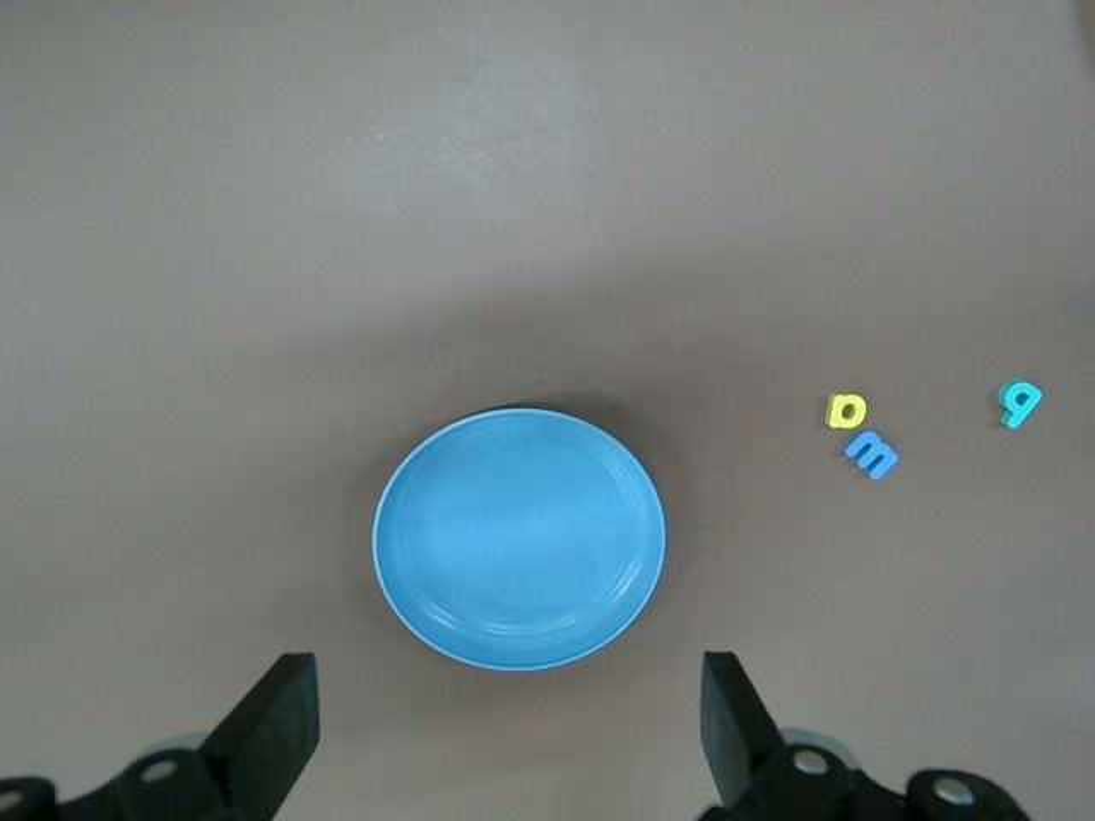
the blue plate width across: 20 cm
